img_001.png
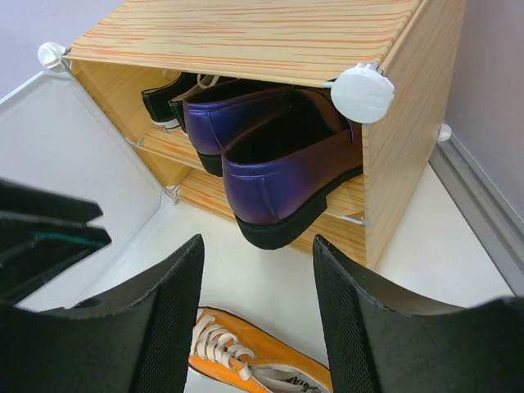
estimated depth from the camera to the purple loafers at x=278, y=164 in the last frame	275 mm.
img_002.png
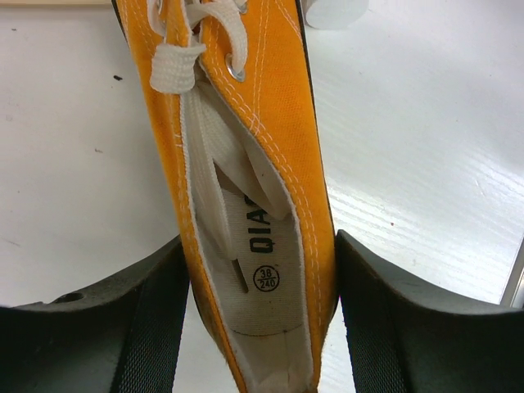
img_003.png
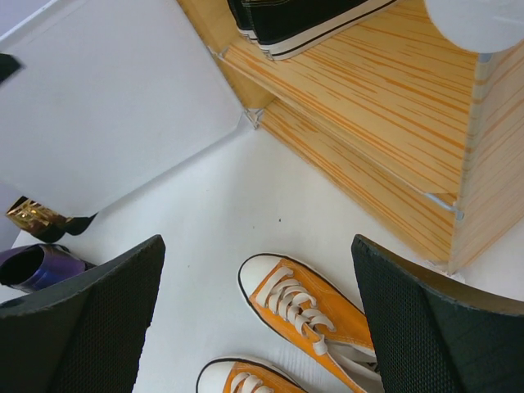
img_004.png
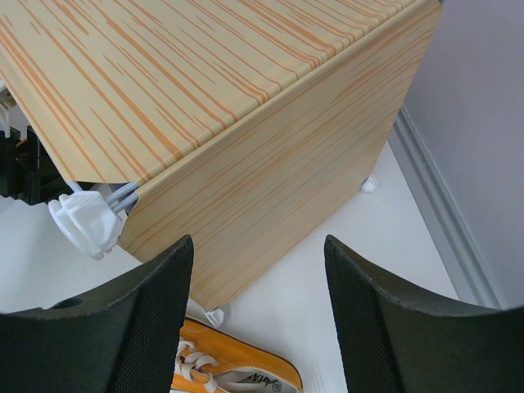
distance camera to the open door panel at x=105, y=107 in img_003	475 mm.
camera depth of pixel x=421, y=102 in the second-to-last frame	281 mm.
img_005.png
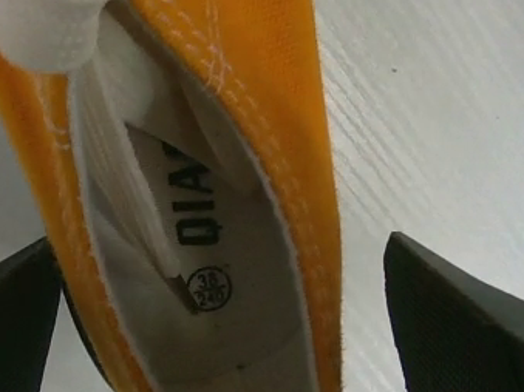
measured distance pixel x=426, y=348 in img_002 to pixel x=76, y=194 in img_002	176 mm.
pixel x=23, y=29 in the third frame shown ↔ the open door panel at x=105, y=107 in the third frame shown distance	130 mm.
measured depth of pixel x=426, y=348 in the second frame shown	61 mm.
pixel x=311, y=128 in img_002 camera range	114 mm.
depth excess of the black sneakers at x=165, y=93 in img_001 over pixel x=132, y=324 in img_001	417 mm.
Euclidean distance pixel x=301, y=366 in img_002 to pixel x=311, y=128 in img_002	80 mm.
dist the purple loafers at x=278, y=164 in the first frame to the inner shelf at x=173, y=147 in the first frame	277 mm.
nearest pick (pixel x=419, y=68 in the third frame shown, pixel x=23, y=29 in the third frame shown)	Pixel x=419, y=68 in the third frame shown.
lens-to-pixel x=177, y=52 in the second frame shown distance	84 mm.
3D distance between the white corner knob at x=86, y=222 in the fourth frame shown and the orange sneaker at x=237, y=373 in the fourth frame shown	298 mm.
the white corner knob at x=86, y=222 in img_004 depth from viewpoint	140 mm.
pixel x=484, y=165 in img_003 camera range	174 mm.
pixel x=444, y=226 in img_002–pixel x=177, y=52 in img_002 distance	192 mm.
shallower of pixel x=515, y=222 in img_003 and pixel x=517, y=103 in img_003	Pixel x=517, y=103 in img_003.
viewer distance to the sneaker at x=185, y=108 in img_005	99 mm.
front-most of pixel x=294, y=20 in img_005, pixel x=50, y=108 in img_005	Pixel x=50, y=108 in img_005.
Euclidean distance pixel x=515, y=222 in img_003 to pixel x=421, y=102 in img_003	167 mm.
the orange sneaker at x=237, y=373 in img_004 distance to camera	365 mm.
